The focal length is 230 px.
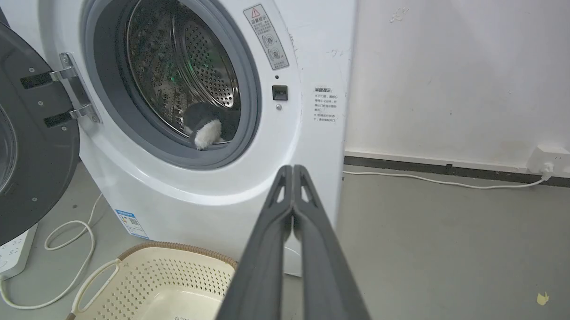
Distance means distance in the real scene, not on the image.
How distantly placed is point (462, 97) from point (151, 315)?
106.7 centimetres

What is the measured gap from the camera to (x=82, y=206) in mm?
876

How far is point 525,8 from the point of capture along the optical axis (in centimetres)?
55.4

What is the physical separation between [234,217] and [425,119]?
71.4cm

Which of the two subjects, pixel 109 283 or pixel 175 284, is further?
pixel 175 284

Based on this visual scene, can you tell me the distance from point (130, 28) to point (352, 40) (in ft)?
1.412

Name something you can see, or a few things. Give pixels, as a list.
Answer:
- power strip (8, 256)
- white cable (52, 245)

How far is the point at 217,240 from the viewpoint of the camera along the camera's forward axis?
57.1 centimetres

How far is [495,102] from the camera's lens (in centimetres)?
69.6

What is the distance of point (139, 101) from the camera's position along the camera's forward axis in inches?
20.08

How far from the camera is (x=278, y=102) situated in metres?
0.343

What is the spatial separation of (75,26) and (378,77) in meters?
0.769

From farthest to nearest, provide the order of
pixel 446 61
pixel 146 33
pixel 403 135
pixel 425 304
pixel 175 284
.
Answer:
pixel 403 135
pixel 446 61
pixel 175 284
pixel 425 304
pixel 146 33

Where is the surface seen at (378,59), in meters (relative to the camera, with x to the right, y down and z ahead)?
(0.298, -0.321, 0.726)

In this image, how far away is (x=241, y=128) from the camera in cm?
38.5

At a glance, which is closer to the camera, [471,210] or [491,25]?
[491,25]

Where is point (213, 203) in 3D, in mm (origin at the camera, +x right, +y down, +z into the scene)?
(-154, 94, 494)

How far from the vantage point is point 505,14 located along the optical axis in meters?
0.574
